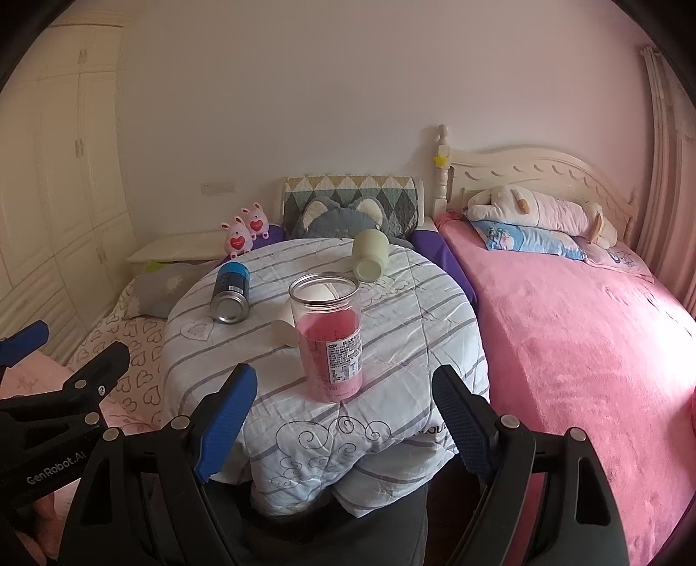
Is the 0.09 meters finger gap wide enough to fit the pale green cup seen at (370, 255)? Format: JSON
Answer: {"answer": true}
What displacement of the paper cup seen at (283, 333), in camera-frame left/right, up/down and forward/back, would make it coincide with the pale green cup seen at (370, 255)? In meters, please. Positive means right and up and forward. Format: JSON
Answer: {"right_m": 0.131, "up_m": 0.127, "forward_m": 0.131}
